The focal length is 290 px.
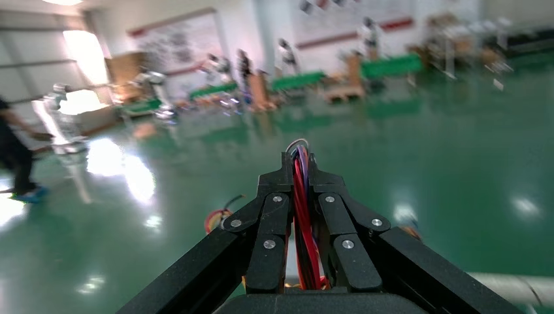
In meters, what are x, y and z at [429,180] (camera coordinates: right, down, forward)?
(1.275, 0.176, 2.404)

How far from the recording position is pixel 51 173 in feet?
16.732

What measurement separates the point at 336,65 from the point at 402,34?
190.4cm

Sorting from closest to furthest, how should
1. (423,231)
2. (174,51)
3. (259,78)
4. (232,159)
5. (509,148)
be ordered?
(423,231) < (509,148) < (232,159) < (259,78) < (174,51)

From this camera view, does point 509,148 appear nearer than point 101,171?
Yes

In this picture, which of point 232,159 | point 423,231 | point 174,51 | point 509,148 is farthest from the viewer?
point 174,51

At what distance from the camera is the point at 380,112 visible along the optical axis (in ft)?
15.540

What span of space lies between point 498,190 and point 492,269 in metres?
0.886

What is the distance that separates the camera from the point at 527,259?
4.845ft

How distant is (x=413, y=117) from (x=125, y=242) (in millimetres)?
3940

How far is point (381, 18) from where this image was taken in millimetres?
7783

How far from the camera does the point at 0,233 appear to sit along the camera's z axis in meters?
3.043

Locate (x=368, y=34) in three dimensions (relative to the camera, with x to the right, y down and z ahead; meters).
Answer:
(2.186, -3.072, 6.964)

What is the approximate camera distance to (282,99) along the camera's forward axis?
746.7cm

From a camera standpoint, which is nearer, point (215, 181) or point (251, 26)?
point (215, 181)

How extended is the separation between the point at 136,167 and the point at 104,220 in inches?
64.31

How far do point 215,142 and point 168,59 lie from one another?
581.7 cm

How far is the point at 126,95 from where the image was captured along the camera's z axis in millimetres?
8452

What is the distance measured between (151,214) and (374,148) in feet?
8.238

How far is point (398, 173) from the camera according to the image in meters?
2.641

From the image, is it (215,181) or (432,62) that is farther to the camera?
(432,62)

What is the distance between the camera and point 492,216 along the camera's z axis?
72.32 inches

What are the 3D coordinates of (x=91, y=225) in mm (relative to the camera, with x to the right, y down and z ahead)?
(-1890, 655, 2839)
